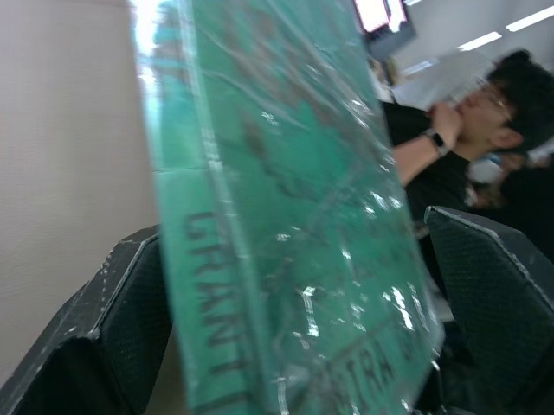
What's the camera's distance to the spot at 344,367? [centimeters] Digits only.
8.7
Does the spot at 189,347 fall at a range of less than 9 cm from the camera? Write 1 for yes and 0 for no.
1
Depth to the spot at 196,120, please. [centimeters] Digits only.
6.8
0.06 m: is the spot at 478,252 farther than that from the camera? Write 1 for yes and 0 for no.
1
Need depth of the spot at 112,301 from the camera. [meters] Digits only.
0.063
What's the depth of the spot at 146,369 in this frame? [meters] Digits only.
0.071
